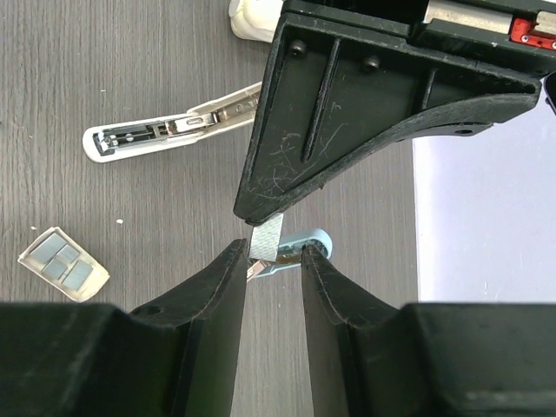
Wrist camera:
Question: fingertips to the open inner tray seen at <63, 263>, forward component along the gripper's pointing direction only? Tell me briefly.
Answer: About 5.2 cm.

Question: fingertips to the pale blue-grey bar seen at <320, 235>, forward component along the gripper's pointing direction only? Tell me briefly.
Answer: About 9.1 cm.

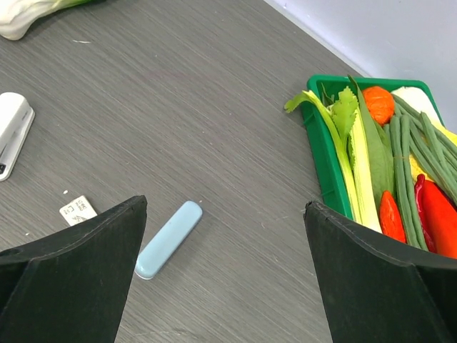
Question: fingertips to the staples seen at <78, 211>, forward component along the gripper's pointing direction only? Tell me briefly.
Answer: About 9.5 cm.

